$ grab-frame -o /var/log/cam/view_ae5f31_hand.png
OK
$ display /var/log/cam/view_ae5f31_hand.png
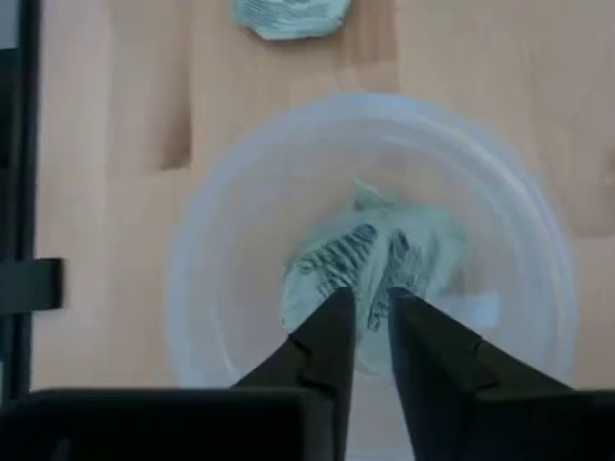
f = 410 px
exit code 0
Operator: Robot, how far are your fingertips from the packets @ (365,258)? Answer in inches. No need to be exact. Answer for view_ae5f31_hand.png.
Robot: 1
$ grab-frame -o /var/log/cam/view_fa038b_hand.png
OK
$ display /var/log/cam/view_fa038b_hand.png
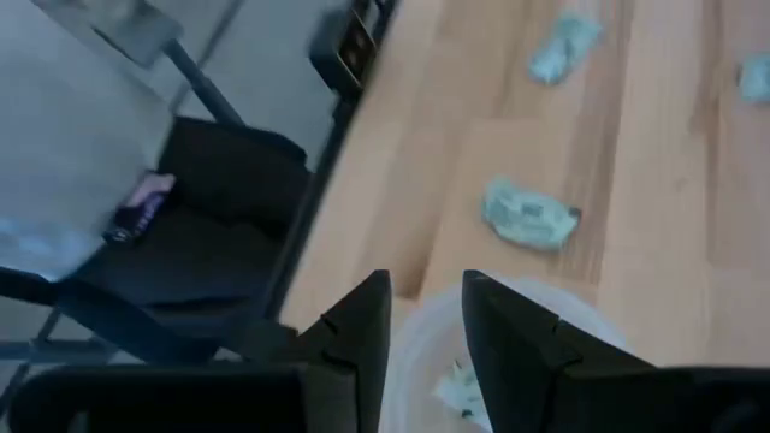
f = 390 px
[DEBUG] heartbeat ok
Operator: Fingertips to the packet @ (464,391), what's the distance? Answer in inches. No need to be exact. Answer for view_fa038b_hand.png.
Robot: 5
